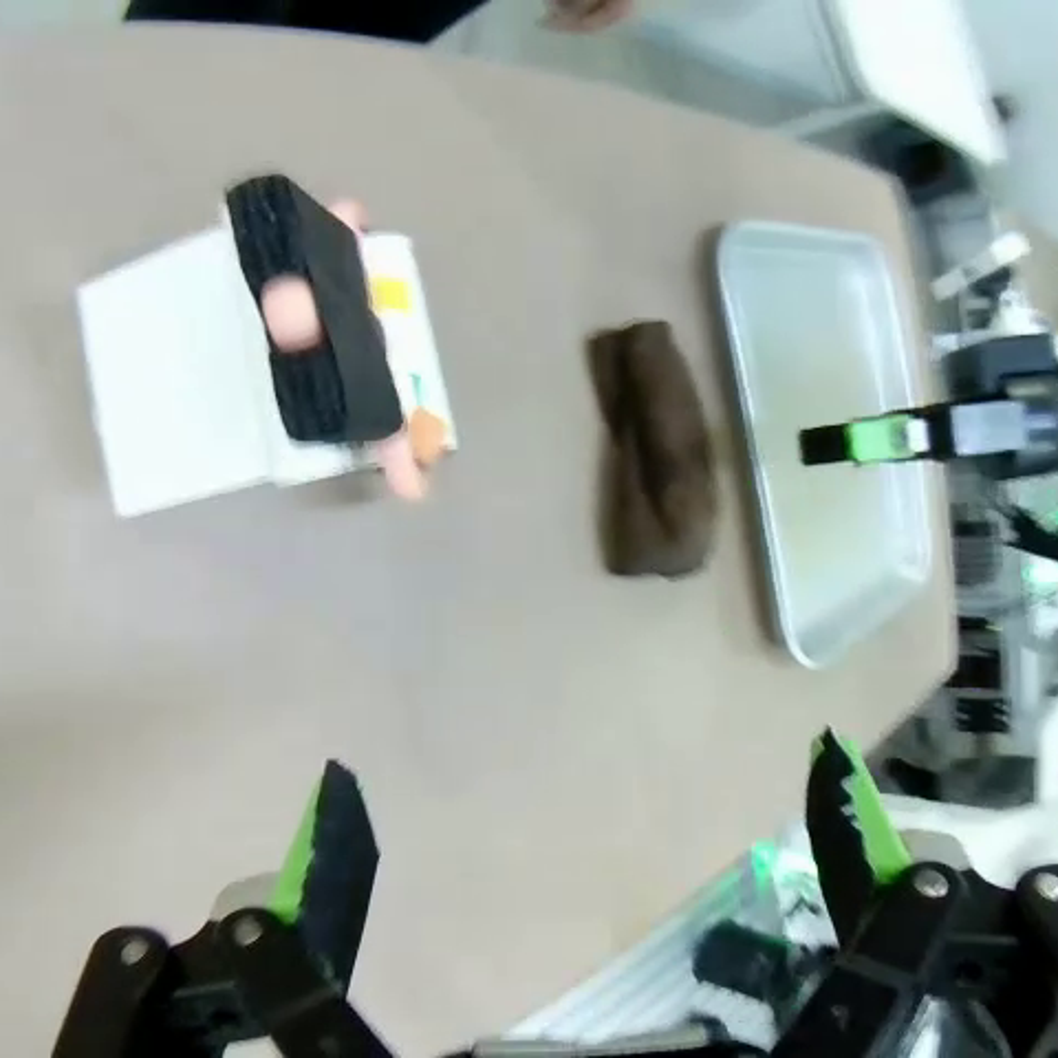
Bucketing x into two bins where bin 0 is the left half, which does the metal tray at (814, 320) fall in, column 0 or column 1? column 1
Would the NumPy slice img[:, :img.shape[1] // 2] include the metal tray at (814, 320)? no
